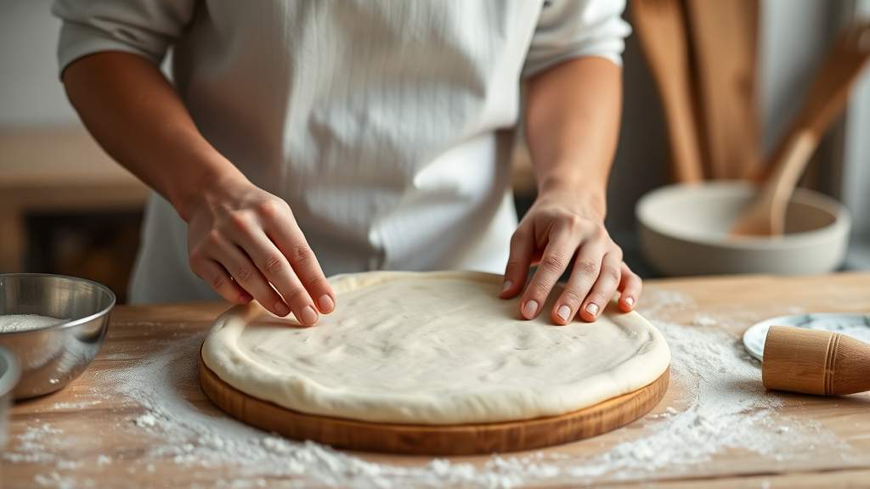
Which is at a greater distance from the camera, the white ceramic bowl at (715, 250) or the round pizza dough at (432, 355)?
white ceramic bowl
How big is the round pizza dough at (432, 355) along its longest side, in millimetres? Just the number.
334
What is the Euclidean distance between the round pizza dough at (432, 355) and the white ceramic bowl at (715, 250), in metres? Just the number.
0.646
